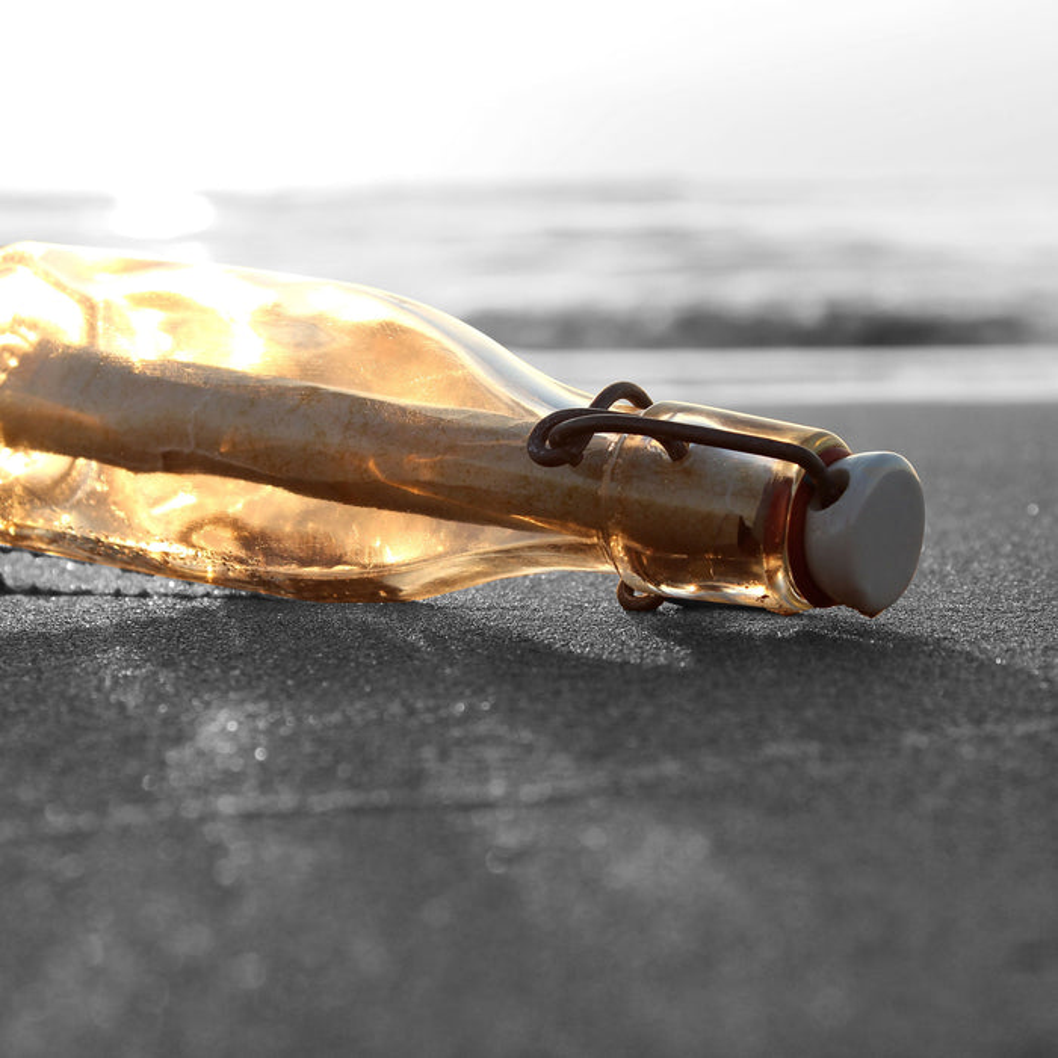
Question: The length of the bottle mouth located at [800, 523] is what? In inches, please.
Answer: I'd put the bottle mouth located at [800, 523] at 1.0in.

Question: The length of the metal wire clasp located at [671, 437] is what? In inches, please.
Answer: I'd put the metal wire clasp located at [671, 437] at 2.0in.

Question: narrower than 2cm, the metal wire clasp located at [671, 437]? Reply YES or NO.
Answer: NO

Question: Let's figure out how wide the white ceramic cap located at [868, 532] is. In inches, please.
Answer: 1.0in

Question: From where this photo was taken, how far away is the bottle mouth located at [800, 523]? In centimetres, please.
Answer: Around 34.3cm.

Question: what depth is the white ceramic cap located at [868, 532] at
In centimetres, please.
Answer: Maybe 34.1cm.

